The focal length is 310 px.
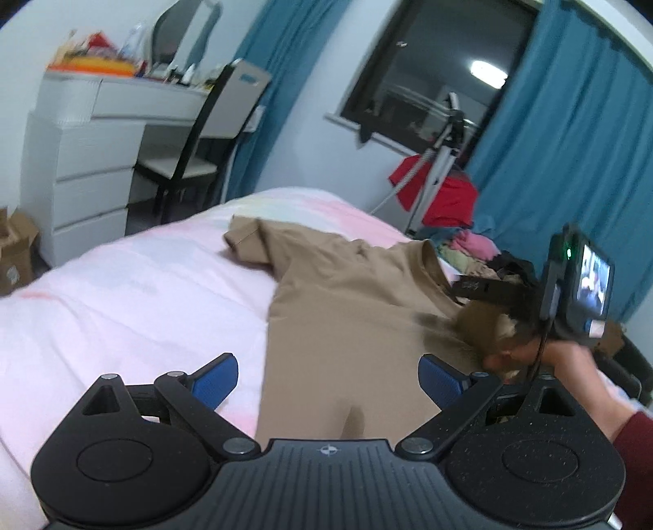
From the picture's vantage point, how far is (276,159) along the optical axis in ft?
5.646

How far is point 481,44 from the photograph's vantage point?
1234mm

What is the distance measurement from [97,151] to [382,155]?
1391 mm

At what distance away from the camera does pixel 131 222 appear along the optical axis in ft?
4.208

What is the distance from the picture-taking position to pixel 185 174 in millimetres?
1110

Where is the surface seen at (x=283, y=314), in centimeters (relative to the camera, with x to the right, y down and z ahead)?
(-4.1, 2.8, 27.2)

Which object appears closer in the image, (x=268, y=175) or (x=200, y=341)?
(x=200, y=341)

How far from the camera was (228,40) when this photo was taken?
1.257 m

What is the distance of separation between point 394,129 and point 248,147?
0.855 meters

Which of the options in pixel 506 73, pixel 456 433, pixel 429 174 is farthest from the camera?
pixel 506 73

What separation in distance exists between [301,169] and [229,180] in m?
0.443

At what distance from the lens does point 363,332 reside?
29.4 cm

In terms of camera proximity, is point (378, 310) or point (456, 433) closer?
point (456, 433)

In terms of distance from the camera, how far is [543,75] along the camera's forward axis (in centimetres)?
103.2

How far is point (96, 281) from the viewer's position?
0.191 m

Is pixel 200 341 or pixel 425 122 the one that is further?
pixel 425 122

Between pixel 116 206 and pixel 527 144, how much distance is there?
190.4 centimetres

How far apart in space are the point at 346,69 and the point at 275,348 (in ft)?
5.804

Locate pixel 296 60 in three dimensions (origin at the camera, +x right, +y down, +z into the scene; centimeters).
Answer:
(-18.8, -128.1, 138.9)

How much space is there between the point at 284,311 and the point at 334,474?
0.228 meters

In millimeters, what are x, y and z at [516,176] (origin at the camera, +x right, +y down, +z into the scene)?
(999, -571, 1320)

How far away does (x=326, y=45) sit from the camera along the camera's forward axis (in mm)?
1385

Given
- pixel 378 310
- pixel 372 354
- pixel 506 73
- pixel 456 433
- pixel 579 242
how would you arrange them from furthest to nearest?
pixel 506 73
pixel 378 310
pixel 372 354
pixel 579 242
pixel 456 433
